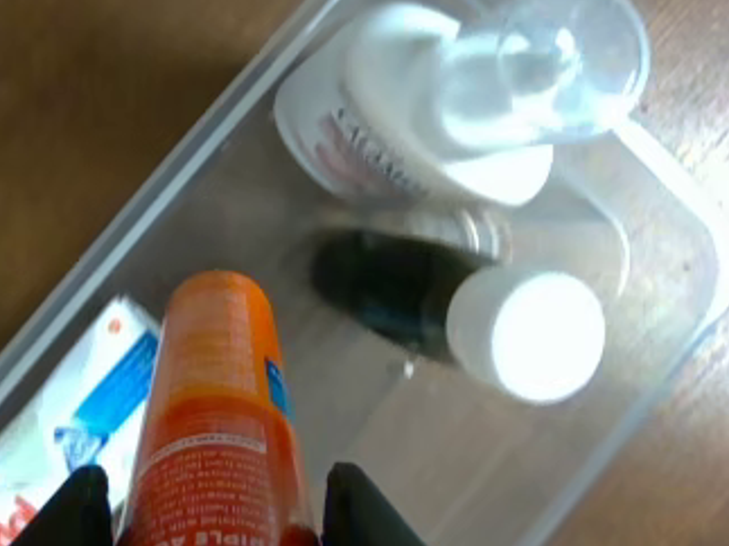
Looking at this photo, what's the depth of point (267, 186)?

26.8 centimetres

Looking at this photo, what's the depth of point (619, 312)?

31.6 centimetres

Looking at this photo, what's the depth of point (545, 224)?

30.3 centimetres

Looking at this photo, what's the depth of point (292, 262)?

27.4 centimetres

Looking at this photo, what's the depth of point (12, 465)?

21.7 centimetres

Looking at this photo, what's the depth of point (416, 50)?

17.3 centimetres

